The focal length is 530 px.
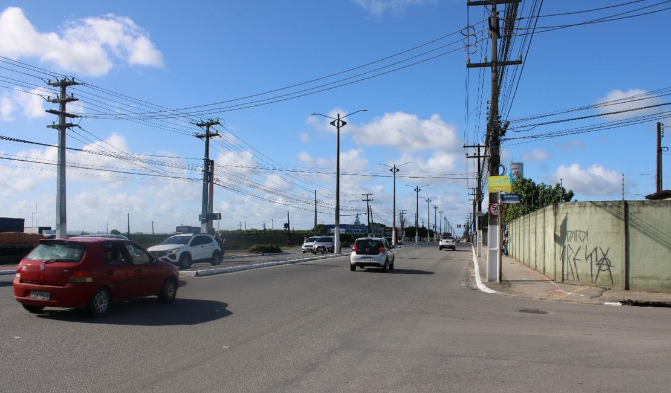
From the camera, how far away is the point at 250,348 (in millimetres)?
7684

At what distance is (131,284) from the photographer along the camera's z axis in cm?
1046

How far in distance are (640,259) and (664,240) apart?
31.3 inches

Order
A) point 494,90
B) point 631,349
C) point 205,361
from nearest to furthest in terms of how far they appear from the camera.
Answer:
point 205,361
point 631,349
point 494,90

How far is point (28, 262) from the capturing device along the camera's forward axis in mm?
9641

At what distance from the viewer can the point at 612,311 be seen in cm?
1234

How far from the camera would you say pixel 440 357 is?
7418mm

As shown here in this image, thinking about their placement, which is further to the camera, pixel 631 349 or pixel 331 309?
pixel 331 309

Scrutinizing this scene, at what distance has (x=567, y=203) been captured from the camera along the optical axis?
17.2 m

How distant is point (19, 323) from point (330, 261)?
2286 cm

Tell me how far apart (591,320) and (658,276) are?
5.35 meters

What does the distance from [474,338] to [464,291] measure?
7.97 m

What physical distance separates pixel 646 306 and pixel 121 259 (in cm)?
1232

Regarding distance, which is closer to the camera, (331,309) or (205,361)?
(205,361)

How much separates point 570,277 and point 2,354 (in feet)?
52.0

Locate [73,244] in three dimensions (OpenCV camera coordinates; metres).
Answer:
(-4.83, 0.89, 9.81)

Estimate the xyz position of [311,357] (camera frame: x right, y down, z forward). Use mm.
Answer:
(-335, 2196, 7289)

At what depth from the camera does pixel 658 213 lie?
48.0 ft

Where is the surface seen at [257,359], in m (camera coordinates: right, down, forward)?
(-1.03, 2.16, 7.07)

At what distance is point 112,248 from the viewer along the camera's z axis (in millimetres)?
10273

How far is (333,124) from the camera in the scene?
4078cm

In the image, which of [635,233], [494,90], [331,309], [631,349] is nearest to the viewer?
[631,349]
